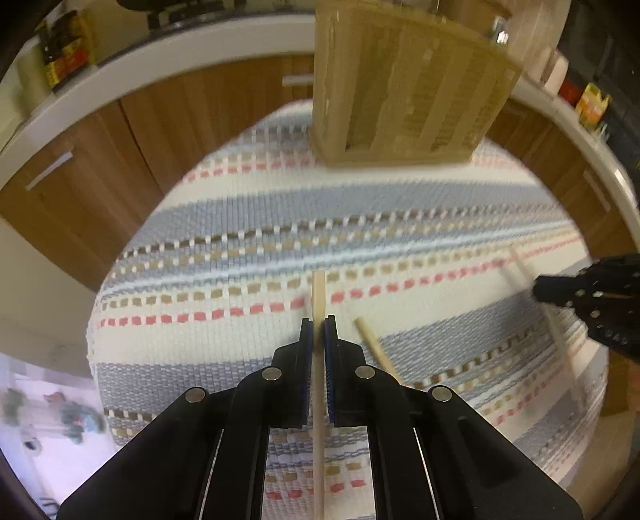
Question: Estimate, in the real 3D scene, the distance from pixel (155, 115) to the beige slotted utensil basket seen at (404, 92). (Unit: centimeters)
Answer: The real-world distance between pixel (155, 115) and the beige slotted utensil basket seen at (404, 92) is approximately 32.2 centimetres.

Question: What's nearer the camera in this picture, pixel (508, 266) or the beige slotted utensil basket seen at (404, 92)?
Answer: Of pixel (508, 266) and the beige slotted utensil basket seen at (404, 92), the lower depth value goes to the beige slotted utensil basket seen at (404, 92).

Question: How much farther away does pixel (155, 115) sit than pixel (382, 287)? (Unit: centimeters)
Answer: The additional distance from the camera to pixel (155, 115), beyond pixel (382, 287), is 7.7 centimetres.

